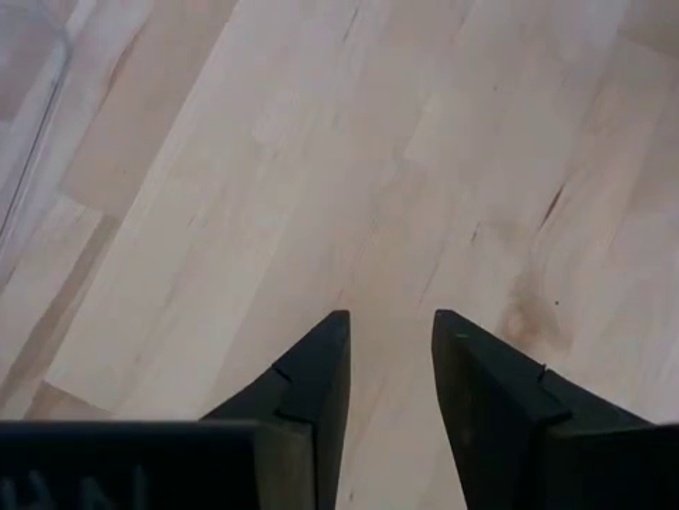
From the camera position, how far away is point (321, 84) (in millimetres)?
298

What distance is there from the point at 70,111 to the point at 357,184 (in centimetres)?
19.2

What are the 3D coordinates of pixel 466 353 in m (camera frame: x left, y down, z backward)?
(-0.022, 0.017, -0.080)

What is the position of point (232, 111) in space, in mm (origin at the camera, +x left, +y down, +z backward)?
(69, -92, -297)

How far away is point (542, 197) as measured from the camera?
0.29 meters

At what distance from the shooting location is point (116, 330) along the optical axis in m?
0.28

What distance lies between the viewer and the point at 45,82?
0.30 metres

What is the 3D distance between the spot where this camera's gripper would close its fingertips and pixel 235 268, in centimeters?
19.2

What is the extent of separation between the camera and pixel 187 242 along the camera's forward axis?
0.943 feet

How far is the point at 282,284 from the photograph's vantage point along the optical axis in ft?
0.93

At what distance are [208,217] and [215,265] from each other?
3.1 centimetres

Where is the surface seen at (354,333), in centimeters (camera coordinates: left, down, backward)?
(-0.9, 4.8, -27.9)

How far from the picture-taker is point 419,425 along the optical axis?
272 mm

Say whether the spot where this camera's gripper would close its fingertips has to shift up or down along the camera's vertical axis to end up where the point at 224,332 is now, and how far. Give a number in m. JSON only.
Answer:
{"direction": "down", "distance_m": 0.027}

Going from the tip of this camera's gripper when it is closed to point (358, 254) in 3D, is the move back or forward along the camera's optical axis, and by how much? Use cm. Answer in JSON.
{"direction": "forward", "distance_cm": 17.6}

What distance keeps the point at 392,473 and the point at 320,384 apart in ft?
0.76

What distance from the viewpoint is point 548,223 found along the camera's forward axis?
28.5 cm

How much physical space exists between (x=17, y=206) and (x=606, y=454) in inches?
13.44

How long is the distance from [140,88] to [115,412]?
204 mm

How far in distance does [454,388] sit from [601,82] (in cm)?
29.1

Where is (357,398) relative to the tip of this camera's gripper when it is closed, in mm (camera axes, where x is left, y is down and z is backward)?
(2, 66, -165)

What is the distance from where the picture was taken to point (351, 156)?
0.29 meters
